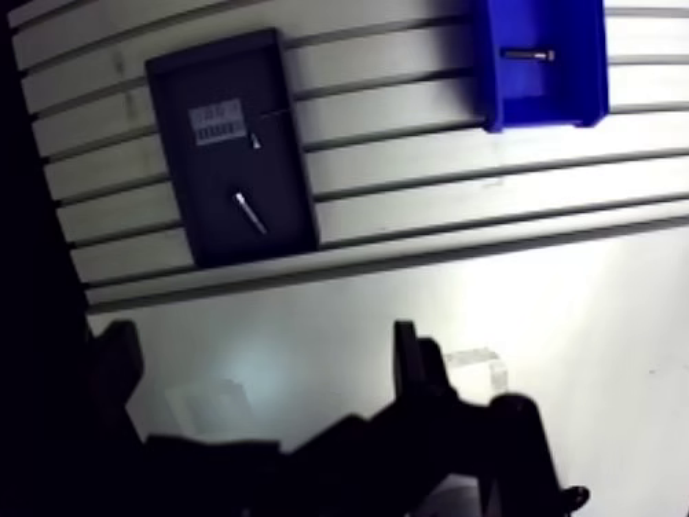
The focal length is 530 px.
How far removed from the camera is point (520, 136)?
476 millimetres

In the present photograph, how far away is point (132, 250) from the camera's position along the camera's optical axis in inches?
21.01

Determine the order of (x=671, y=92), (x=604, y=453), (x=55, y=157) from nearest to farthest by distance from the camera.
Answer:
(x=671, y=92) < (x=55, y=157) < (x=604, y=453)

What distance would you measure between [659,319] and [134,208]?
59.8 centimetres

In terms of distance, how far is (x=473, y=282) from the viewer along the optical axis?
1.716ft

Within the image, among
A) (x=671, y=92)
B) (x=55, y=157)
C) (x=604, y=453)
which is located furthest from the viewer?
(x=604, y=453)

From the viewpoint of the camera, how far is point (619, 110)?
46.5cm

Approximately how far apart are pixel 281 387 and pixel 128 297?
0.20 m

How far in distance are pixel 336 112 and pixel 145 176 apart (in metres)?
0.20

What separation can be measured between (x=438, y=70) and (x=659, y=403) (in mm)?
499

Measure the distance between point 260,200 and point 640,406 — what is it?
0.53 m

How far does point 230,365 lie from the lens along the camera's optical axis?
1.863ft

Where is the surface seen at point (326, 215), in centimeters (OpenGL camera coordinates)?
(-1.7, 4.2, -51.3)

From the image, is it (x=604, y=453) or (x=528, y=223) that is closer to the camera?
(x=528, y=223)

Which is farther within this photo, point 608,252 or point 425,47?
point 608,252

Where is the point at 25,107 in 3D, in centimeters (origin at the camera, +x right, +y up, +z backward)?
(-34.9, 16.6, -48.3)

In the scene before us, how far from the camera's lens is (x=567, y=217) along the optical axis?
506 millimetres

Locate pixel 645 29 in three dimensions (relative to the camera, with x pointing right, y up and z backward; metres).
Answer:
(0.297, 0.230, -0.425)

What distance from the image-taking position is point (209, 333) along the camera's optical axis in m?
0.55

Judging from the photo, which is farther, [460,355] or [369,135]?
[460,355]

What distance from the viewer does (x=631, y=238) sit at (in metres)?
0.50

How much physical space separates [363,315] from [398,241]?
8.5 cm

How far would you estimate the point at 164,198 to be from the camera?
511 mm
